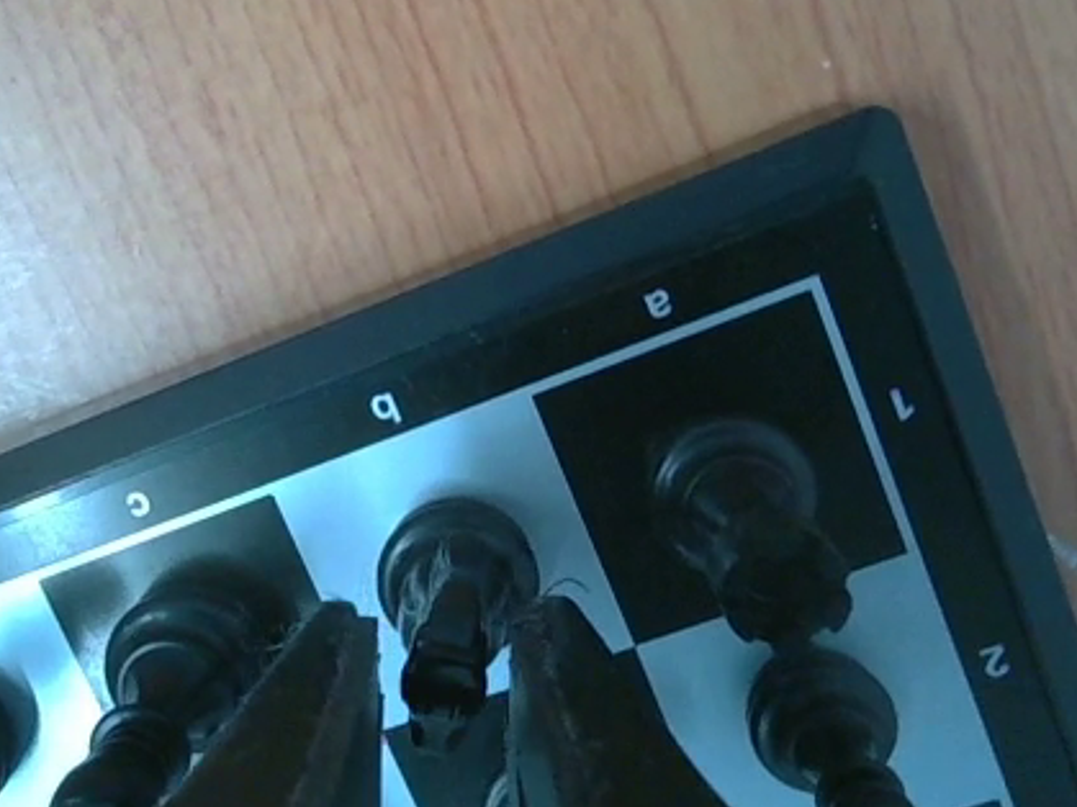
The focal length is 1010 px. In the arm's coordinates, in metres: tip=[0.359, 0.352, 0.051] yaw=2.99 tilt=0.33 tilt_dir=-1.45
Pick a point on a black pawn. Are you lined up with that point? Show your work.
Black pawn: pixel (456, 564)
Spot straight below the gripper: (441, 648)
Gap right in the image: about 0.000 m
Gap up in the image: about 0.004 m
Image right, in the arm's axes = (cos(yaw), sin(yaw)) = (cos(2.99), sin(2.99)) = (-0.989, 0.151)
Image up, in the arm's axes = (-sin(yaw), cos(yaw)) = (-0.151, -0.989)
Move = gap right * image right + gap up * image up = 0.000 * (-0.989, 0.151) + 0.004 * (-0.151, -0.989) = (-0.001, -0.004) m
Goal = tip + move = (0.359, 0.352) + (-0.001, -0.004) = (0.358, 0.348) m
Length of the move = sqrt((-0.001)^2 + (-0.004)^2) = 0.004 m
Lined up (within 0.02 m)? 0.004 < 0.02, so yes
